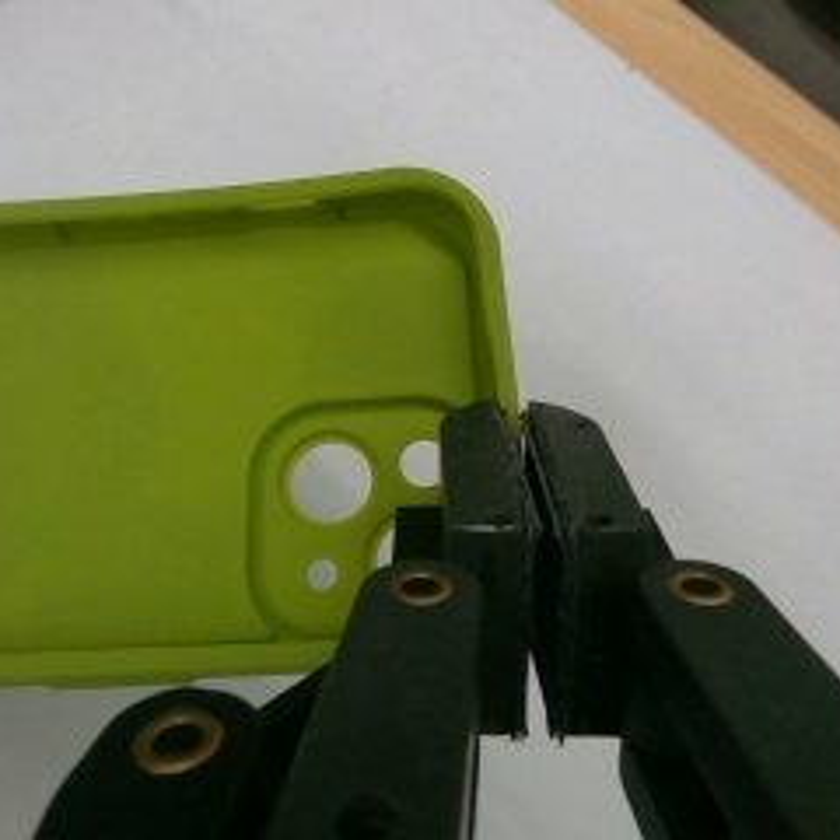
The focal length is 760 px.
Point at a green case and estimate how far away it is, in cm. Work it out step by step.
Location: (33, 390)
Edges: (85, 202), (122, 680)
Span in pixels = √((122 - 85)² + (680 - 202)²) = 479 px
Actual span ≈ 6.4 cm
Depth = focal length × actual span / span in pixels = 760 × 6.4 / 479 = 10.2 cm
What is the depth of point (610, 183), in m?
0.28
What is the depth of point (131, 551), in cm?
9.7
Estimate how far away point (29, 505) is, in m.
0.10
